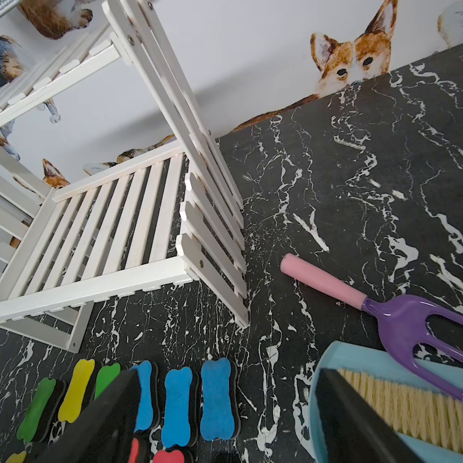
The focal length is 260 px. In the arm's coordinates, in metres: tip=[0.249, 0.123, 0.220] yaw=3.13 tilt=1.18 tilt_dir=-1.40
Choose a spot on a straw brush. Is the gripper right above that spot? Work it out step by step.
Straw brush: at (414, 408)
Spot straight below the gripper: (324, 432)
Gap right in the picture: about 0.079 m
Gap up in the picture: about 0.014 m
Picture right, in the arm's axes = (cos(yaw), sin(yaw)) = (cos(3.13), sin(3.13)) = (-1.000, 0.012)
Picture up, in the arm's axes = (-sin(yaw), cos(yaw)) = (-0.012, -1.000)
Move = gap right * picture right + gap up * picture up = 0.079 * (-1.000, 0.012) + 0.014 * (-0.012, -1.000) = (-0.079, -0.013) m
New position = tip + move = (0.249, 0.123) + (-0.079, -0.013) = (0.170, 0.110) m
Distance to move = sqrt((-0.079)^2 + (-0.013)^2) = 0.080 m
Lined up (within 0.02 m)? 0.080 >= 0.02, so no
